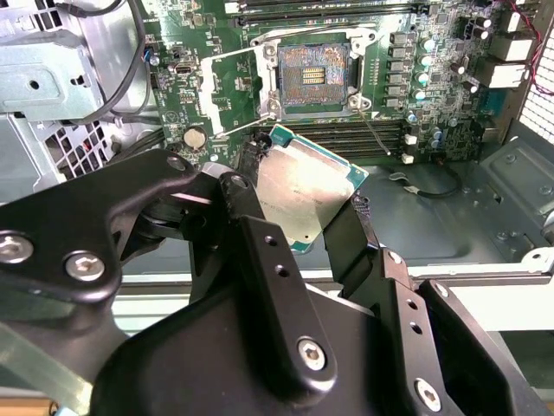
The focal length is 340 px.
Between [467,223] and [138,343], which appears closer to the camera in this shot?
[138,343]

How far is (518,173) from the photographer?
0.826 ft

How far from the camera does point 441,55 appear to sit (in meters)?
0.282

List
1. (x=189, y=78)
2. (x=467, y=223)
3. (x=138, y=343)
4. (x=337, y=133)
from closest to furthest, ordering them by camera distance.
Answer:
(x=138, y=343), (x=467, y=223), (x=189, y=78), (x=337, y=133)

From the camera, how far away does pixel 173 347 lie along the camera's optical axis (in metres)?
0.060

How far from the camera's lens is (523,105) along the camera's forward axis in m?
0.267

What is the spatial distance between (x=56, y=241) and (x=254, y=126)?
0.890 ft

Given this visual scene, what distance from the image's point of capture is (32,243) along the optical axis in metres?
0.063

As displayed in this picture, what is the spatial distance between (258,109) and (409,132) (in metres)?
0.137

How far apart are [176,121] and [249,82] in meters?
0.080

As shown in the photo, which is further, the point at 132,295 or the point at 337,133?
the point at 337,133

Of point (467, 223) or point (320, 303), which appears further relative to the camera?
point (467, 223)

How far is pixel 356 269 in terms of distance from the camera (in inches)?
4.92

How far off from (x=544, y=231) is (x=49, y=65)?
331mm

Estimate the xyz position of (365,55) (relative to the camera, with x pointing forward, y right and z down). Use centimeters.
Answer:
(28.3, 7.5, -12.6)

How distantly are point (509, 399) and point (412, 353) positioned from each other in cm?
2.8

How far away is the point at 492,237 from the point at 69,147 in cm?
34.2

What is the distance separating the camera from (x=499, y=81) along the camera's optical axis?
265 mm

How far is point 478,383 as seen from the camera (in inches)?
3.46

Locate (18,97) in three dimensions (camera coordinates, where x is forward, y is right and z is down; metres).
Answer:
(0.228, -0.173, -0.073)

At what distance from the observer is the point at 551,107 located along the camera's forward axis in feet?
0.787

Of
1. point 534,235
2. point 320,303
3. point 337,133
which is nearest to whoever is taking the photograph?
point 320,303

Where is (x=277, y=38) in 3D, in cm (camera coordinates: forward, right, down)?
(27.4, 0.1, -13.5)
